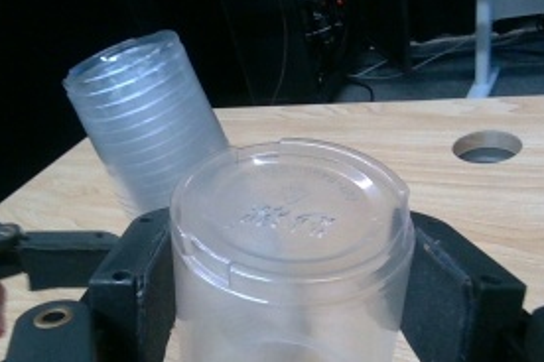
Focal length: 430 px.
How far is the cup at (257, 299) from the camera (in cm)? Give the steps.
Physical size: about 4.4 cm
Edge pixels: (178, 299), (403, 299)
Apparent size = 403 - 178 = 225 px
Depth = focal length * physical size / apparent size = 430 * 4.4 / 225 = 8.4 cm
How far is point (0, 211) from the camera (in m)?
0.546
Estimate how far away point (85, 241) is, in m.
0.164
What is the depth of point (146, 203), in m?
0.182
